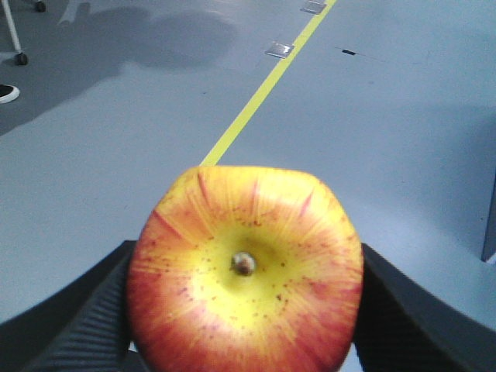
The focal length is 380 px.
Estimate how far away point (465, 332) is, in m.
0.082
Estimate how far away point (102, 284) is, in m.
0.095
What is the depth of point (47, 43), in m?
2.084
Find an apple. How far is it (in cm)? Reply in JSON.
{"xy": [245, 277], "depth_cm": 10.5}
